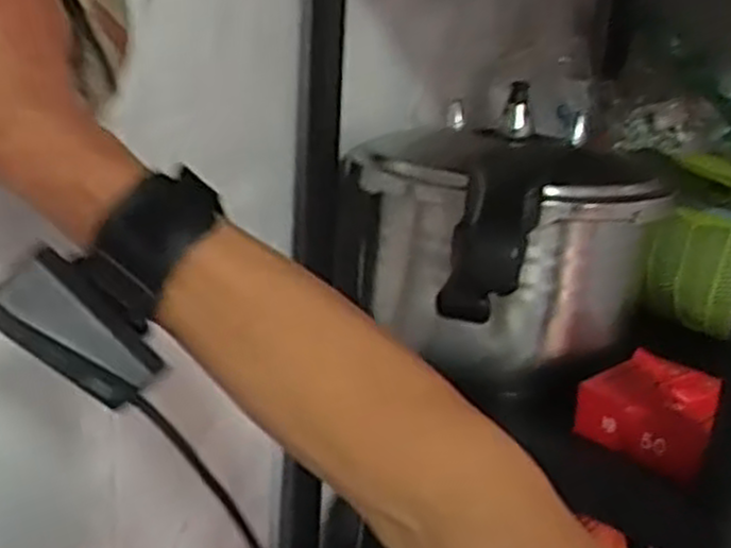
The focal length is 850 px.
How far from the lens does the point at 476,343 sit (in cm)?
60.1

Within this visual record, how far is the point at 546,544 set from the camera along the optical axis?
305 mm

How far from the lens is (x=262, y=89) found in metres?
0.624

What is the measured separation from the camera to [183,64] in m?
0.559

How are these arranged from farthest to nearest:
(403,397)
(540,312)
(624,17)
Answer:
(624,17) → (540,312) → (403,397)

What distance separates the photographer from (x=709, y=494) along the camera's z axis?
1.630 feet

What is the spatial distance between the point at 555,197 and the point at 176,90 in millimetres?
266

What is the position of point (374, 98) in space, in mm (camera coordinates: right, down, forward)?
(8, -150, 724)

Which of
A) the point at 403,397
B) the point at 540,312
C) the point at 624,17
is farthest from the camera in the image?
the point at 624,17

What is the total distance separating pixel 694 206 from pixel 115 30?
1.635ft

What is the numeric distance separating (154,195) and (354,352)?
0.328 ft

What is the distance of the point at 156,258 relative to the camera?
13.29 inches

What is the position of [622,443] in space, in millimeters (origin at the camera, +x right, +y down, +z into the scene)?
(164, 109, 535)

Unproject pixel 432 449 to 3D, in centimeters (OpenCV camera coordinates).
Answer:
(2.5, 6.6, 31.5)

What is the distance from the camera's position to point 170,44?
21.57 inches

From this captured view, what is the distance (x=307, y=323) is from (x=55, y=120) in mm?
133

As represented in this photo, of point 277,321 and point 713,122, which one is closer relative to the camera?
point 277,321

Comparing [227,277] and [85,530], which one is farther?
[85,530]

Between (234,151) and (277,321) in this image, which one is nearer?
(277,321)

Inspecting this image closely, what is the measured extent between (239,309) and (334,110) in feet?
1.029

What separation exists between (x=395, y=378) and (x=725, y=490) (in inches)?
10.70

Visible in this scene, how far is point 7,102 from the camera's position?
0.339 metres

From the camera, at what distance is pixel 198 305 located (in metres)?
0.343
